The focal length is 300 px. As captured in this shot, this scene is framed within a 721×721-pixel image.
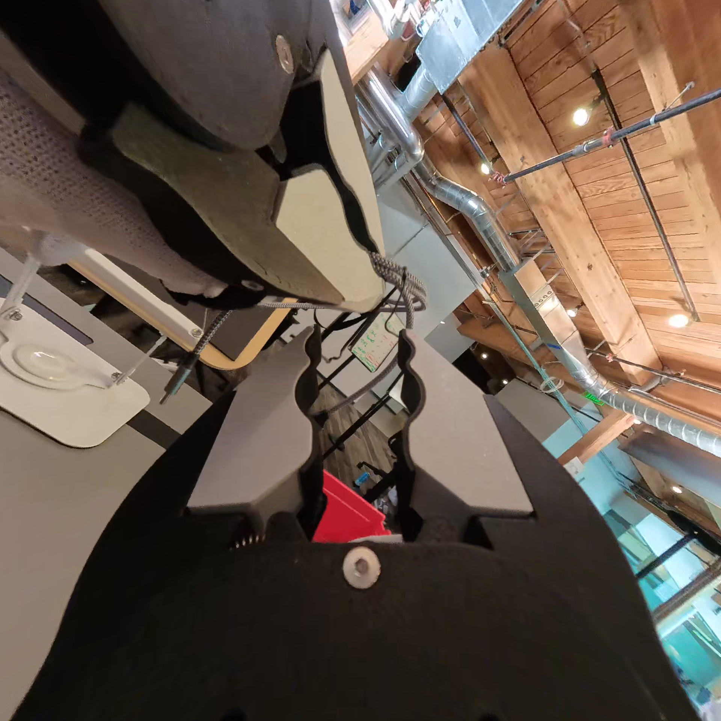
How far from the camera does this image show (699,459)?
333.8cm

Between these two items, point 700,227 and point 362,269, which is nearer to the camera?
point 362,269

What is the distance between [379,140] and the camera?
301.3cm

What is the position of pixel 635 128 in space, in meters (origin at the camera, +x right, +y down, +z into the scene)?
(1.488, -1.253, 1.634)

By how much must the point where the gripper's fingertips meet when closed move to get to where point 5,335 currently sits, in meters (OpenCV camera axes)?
(-0.431, -0.015, 0.215)

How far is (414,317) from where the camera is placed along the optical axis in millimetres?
4934

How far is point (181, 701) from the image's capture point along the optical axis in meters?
0.037

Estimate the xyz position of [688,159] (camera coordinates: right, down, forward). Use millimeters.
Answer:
(1887, -1157, 1740)

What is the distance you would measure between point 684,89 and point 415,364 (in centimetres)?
257.3

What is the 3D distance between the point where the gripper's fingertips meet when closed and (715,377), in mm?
4934

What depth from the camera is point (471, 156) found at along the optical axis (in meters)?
3.687

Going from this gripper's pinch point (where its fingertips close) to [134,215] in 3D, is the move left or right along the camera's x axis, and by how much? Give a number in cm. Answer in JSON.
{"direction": "left", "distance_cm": 5.1}

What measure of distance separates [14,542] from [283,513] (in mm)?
346

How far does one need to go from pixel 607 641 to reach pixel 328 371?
190.72 inches

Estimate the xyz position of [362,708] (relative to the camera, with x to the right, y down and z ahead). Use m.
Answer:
(0.000, 0.043, 0.037)

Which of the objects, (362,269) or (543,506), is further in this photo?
(362,269)

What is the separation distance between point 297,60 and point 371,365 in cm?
159.1

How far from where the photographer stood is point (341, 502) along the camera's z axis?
552 mm

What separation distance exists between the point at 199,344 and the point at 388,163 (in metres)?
3.929

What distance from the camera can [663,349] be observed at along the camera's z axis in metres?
3.573

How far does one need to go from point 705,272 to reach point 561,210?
49.07 inches

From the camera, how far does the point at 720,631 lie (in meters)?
4.259

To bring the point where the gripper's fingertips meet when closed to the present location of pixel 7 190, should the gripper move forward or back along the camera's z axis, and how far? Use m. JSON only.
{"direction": "back", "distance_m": 0.094}

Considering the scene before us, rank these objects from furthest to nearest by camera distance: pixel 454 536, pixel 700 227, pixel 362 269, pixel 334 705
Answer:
pixel 700 227 > pixel 362 269 > pixel 454 536 > pixel 334 705

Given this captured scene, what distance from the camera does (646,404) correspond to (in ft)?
11.166

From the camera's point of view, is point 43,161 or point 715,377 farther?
point 715,377

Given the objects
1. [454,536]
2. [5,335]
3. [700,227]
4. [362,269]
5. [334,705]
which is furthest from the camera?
[700,227]
